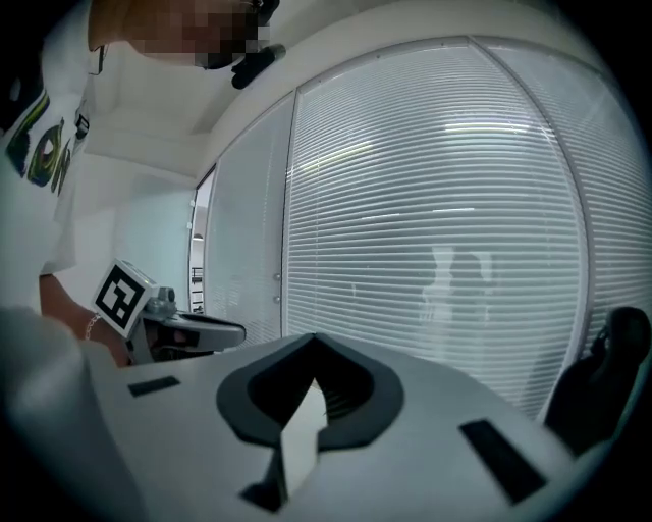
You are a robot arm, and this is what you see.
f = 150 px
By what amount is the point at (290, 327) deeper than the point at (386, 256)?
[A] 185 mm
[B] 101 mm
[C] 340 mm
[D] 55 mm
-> [A] 185 mm
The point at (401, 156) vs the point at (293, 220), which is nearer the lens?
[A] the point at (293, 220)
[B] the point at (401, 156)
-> [B] the point at (401, 156)
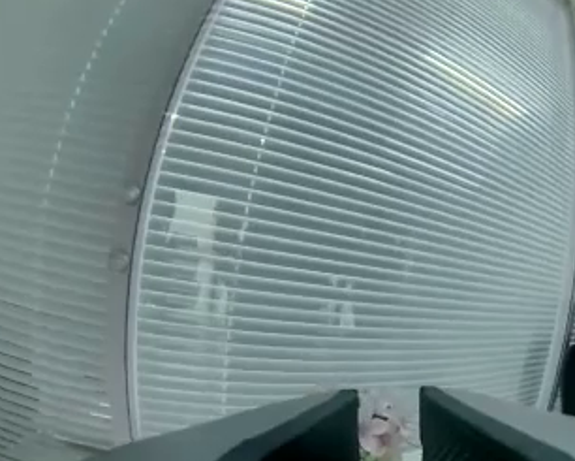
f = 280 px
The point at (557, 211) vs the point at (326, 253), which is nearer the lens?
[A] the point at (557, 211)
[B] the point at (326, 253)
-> [B] the point at (326, 253)
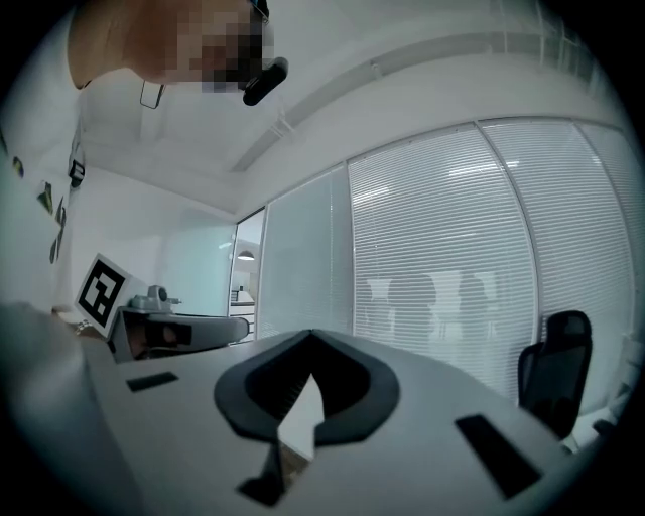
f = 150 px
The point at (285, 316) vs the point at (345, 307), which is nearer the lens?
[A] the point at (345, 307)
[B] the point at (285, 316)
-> [A] the point at (345, 307)
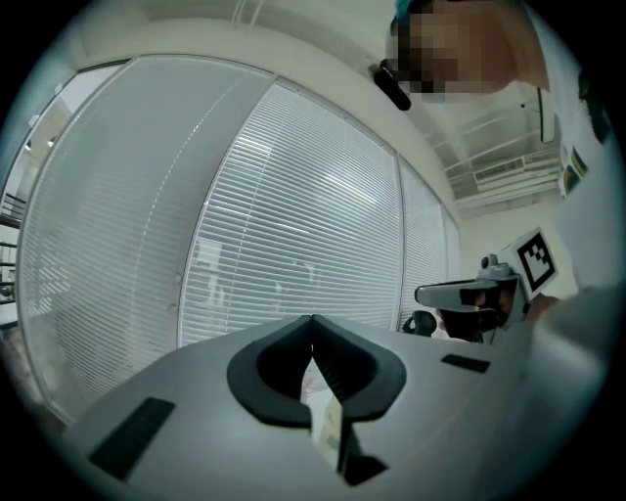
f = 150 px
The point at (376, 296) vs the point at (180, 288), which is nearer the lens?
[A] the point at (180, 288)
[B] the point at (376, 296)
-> [A] the point at (180, 288)
